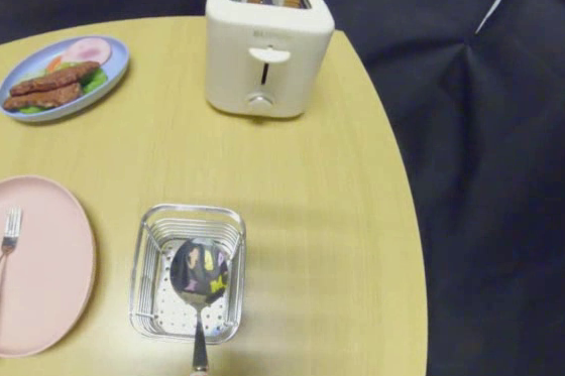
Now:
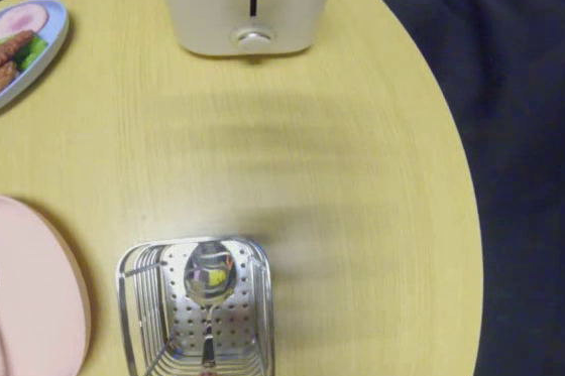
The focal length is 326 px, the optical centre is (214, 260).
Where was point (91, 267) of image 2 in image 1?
[101, 251]
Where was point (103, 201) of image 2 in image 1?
[125, 204]
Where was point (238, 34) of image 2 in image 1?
[249, 97]
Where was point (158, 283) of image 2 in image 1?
[155, 268]
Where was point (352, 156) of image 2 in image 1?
[320, 199]
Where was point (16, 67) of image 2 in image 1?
[81, 88]
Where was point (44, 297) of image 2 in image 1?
[54, 269]
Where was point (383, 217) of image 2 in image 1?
[340, 246]
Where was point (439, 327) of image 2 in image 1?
[388, 344]
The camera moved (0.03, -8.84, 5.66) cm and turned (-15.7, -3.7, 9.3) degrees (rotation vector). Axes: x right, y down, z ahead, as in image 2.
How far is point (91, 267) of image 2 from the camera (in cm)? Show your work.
In image 1: (101, 251)
Lens distortion: too large to triangulate
Depth by eye ≈ 26.3 cm
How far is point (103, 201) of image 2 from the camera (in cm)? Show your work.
In image 1: (125, 204)
Lens distortion: too large to triangulate
Depth by eye ≈ 26.2 cm
